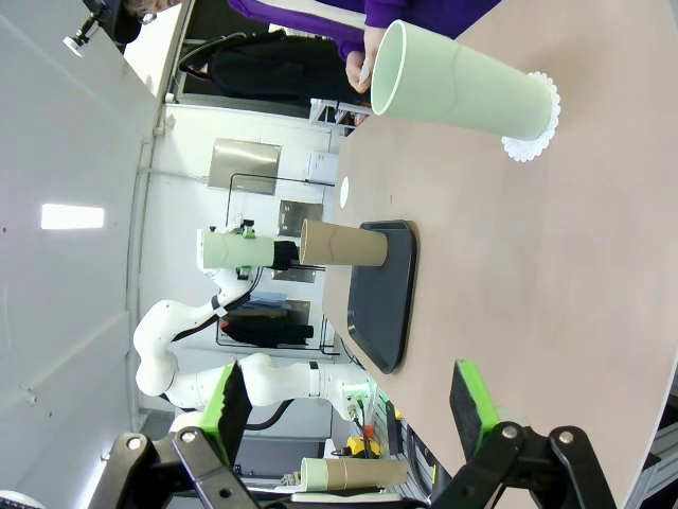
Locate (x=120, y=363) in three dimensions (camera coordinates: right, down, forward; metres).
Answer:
(-2.453, 1.076, 3.618)

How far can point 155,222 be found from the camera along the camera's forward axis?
13.790 ft

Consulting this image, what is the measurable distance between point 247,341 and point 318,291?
1010mm

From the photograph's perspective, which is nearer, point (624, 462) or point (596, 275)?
point (624, 462)

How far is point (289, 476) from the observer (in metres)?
3.349

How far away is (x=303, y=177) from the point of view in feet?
14.940

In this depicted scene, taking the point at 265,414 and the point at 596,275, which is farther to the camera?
the point at 265,414

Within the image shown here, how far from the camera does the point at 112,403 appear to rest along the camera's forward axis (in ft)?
11.043

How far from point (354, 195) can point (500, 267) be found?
693mm

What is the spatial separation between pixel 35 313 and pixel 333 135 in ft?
12.466

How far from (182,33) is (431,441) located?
5.136 m

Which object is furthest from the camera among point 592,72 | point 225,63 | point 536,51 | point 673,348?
point 225,63

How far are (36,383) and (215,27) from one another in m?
4.345

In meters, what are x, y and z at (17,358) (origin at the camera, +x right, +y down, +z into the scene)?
(-2.069, 0.596, 1.741)

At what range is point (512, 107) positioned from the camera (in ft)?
0.979

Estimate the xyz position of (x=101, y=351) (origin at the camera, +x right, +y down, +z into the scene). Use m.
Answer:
(-2.325, 0.829, 3.100)

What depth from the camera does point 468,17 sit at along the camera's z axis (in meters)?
0.618

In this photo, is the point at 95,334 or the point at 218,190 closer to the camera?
the point at 95,334

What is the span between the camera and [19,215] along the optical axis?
175.5 centimetres

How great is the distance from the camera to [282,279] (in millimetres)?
4376

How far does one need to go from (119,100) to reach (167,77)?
4.103 ft

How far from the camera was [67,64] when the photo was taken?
6.383ft

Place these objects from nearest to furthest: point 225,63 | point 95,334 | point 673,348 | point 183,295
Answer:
point 673,348
point 225,63
point 95,334
point 183,295
